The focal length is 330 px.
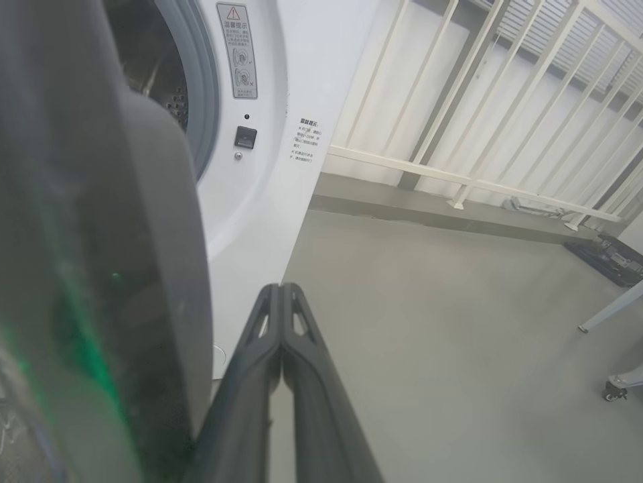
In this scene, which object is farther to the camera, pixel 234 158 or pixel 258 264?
pixel 258 264

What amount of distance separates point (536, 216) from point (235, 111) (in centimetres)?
200.1

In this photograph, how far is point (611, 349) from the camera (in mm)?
1146

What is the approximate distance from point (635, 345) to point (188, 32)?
1637 millimetres

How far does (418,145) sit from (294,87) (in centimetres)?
127.1

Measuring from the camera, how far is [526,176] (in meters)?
1.67

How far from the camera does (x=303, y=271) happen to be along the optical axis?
934mm

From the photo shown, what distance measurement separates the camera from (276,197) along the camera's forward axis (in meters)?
0.38

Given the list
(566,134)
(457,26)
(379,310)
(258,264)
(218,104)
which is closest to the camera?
(218,104)

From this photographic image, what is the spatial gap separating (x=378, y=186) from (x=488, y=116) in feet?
1.72

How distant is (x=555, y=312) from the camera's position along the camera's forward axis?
123.6 centimetres

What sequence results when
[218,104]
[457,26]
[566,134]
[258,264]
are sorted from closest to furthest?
[218,104] → [258,264] → [457,26] → [566,134]

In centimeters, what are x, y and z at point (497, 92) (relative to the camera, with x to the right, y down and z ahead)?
(69.7, -59.1, 135.8)

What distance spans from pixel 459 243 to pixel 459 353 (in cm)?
71.1

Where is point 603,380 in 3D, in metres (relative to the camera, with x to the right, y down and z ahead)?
(0.794, 0.393, 0.986)

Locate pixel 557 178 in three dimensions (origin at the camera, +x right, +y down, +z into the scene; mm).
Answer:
(1188, -317, 1755)

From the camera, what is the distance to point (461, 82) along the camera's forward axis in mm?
1339

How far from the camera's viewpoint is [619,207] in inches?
78.91

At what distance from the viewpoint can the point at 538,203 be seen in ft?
5.95

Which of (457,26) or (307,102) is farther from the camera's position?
(457,26)

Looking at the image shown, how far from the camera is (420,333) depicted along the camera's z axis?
0.89 m

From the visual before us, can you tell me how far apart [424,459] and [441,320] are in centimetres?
42.6
